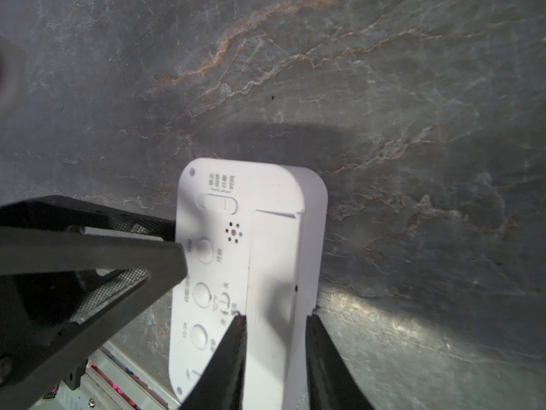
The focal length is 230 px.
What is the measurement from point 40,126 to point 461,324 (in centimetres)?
46.0

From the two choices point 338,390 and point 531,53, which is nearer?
point 338,390

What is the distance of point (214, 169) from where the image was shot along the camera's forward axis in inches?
4.41

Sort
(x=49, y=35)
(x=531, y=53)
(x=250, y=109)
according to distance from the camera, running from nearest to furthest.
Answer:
1. (x=531, y=53)
2. (x=250, y=109)
3. (x=49, y=35)

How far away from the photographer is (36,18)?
0.284m

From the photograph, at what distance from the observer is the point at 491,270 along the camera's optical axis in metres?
0.107

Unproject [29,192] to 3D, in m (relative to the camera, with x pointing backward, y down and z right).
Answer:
(-0.322, -0.017, -0.342)

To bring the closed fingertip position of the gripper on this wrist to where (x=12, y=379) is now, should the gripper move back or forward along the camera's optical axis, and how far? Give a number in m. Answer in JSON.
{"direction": "back", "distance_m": 0.026}

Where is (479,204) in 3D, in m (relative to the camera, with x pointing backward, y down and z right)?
(-0.107, 0.000, 0.097)

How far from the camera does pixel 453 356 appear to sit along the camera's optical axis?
0.117 meters

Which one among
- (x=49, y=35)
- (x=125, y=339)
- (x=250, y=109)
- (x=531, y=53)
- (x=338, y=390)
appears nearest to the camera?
(x=338, y=390)

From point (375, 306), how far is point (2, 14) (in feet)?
1.908

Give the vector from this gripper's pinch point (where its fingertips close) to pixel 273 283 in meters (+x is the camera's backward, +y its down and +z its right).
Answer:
(-0.004, -0.017, -0.001)

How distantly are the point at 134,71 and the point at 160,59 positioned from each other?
0.119 feet

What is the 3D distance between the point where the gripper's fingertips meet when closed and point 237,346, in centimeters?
2.0

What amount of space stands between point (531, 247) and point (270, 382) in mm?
128

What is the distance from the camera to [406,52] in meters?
0.116

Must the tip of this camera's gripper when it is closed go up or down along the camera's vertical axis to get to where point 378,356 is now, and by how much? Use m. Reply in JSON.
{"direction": "down", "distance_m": 0.032}

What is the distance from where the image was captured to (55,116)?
27.8 centimetres

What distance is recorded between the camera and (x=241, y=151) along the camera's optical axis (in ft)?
0.536

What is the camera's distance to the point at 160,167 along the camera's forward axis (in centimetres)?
20.1

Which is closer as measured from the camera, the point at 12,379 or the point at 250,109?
the point at 12,379

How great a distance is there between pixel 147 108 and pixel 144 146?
32 mm

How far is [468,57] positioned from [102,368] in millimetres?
403

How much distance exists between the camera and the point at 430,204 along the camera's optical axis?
0.116 m

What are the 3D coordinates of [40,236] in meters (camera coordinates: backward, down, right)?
(-0.076, 0.010, -0.076)

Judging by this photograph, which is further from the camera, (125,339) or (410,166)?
(125,339)
